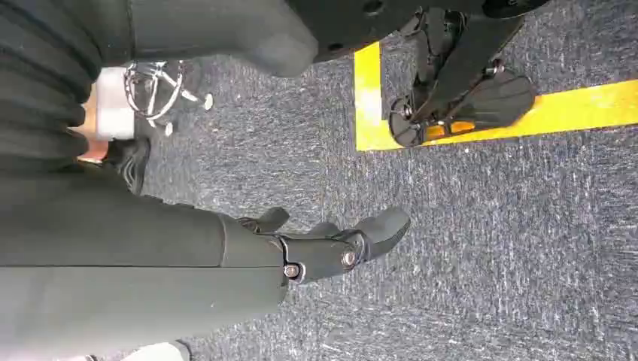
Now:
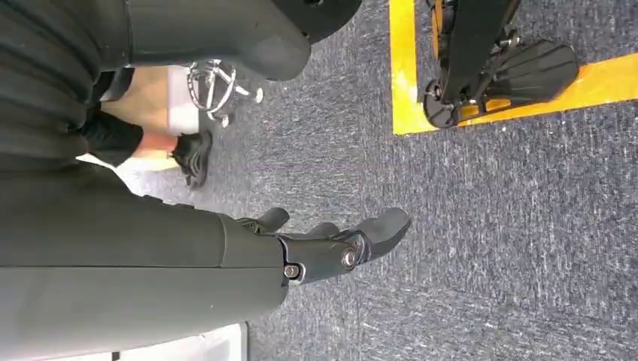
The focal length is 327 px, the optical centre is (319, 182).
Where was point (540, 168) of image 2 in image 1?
[500, 189]
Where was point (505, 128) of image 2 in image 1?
[467, 150]
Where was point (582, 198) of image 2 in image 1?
[538, 218]
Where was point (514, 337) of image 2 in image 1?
[477, 352]
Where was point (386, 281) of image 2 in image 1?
[348, 300]
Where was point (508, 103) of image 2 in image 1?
[471, 126]
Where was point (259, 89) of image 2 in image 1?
[209, 95]
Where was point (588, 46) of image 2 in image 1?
[542, 78]
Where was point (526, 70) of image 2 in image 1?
[488, 96]
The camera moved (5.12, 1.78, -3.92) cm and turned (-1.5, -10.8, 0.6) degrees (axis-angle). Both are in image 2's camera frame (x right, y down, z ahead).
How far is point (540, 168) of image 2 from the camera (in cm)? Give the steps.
Match in image 1: (500, 189)
Lens distortion: small
With the camera's turn undone = (500, 189) rotated by (1.5, 10.8, -0.6) degrees = (591, 178)
Shift in x = 591 - 540 = 51 px
Pixels from centre = 591 - 319 = 272 px
Depth = (focal length × move right - pixels from centre × move ahead) / shift = (327 × 5.12 - 272 × (-3.92)) / 51 = (1674.24 - (-1066.24)) / 51 = 2740.48 / 51 = 53.7 cm
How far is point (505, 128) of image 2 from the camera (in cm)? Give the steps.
Match in image 1: (467, 150)
Lens distortion: small
With the camera's turn undone = (467, 150) rotated by (1.5, 10.8, -0.6) degrees = (549, 135)
Shift in x = 549 - 505 = 44 px
Pixels from centre = 549 - 319 = 230 px
Depth = (focal length × move right - pixels from centre × move ahead) / shift = (327 × 5.12 - 230 × (-3.92)) / 44 = (1674.24 - (-901.6)) / 44 = 2575.84 / 44 = 58.5 cm
